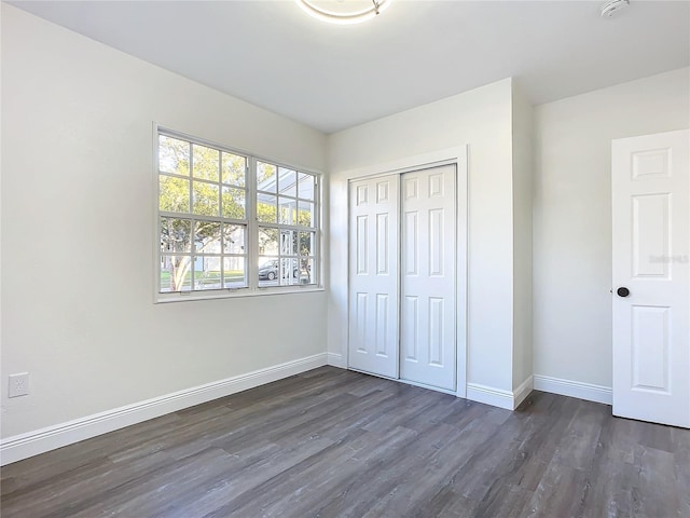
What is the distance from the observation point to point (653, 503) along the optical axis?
68.1 inches

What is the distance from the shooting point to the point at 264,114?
3.51 meters

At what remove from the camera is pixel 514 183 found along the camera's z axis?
9.63 feet

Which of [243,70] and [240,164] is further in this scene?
[240,164]

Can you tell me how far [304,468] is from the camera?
2.04 meters

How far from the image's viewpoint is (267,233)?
3.58m

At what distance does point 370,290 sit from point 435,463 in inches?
76.2

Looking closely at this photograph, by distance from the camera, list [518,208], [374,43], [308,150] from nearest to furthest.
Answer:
[374,43]
[518,208]
[308,150]

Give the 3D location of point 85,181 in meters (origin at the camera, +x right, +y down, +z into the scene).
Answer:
(-1.70, -0.51, 2.38)

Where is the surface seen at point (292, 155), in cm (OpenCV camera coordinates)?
(-55, -107, 378)

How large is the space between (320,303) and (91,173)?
8.00ft

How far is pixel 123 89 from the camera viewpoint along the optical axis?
2.55m

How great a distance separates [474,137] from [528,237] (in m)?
1.02

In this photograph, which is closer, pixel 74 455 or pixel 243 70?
pixel 74 455

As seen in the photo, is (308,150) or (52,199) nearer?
(52,199)

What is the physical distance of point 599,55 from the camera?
8.40 ft

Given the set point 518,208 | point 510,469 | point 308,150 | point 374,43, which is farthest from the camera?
point 308,150

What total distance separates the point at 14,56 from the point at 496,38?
294 cm

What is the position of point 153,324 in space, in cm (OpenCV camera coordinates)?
(-142, 48, 269)

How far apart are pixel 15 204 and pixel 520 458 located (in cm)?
330

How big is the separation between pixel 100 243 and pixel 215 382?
1.42 metres

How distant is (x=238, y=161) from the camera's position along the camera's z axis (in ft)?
11.0

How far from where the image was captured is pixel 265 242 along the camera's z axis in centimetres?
356
